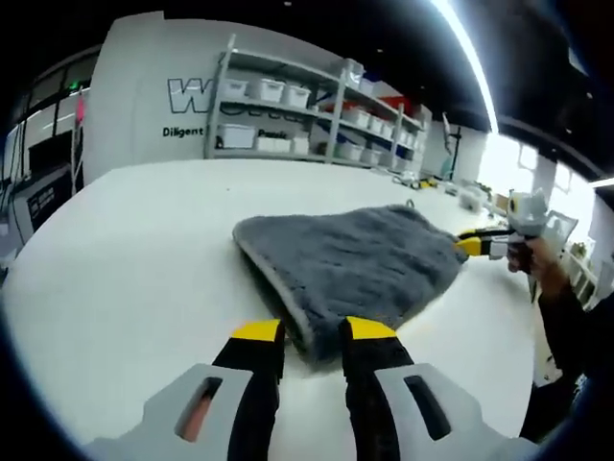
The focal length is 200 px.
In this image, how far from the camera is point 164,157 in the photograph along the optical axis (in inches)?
80.82

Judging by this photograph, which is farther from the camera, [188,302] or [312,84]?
[312,84]

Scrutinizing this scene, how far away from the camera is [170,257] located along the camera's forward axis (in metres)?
0.185

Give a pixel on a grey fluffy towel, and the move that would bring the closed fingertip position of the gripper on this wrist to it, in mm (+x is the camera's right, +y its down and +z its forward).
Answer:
[355,259], offset (44, -23, 59)

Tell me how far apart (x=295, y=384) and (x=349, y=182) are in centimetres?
72.4

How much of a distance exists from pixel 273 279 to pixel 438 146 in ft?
21.410

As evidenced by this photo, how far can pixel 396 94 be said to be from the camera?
13.248ft

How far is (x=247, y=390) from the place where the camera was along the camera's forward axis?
0.053m

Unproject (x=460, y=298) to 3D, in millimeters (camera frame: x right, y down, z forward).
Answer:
(190, 87, 194)

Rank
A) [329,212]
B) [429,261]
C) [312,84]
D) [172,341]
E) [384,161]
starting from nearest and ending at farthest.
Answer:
[172,341] < [429,261] < [329,212] < [312,84] < [384,161]

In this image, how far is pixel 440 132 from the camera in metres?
4.642

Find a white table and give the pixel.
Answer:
(125, 259)

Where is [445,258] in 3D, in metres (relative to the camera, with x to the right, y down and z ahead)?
(0.172, 0.037, 0.216)

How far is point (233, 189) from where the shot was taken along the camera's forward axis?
1.459ft

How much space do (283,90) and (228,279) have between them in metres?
2.551

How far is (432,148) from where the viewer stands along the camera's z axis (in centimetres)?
498.6

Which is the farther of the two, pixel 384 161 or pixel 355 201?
pixel 384 161

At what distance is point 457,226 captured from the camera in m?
0.493

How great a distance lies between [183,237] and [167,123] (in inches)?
107.57
